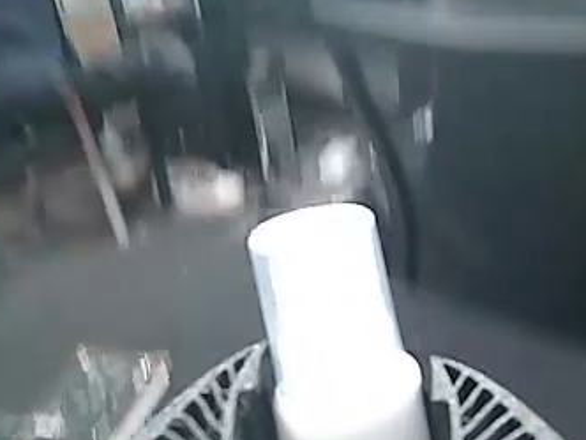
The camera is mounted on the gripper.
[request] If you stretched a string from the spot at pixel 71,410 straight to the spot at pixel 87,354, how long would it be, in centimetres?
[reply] ~6.5 centimetres.
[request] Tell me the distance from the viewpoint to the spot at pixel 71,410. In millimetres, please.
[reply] ~586 millimetres.
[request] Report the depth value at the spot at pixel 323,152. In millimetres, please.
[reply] ~2619 millimetres.
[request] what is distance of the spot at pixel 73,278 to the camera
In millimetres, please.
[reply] ~750 millimetres.
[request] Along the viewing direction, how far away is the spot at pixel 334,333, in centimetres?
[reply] ~12.5 centimetres.
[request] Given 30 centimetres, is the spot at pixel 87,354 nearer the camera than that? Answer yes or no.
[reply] No.
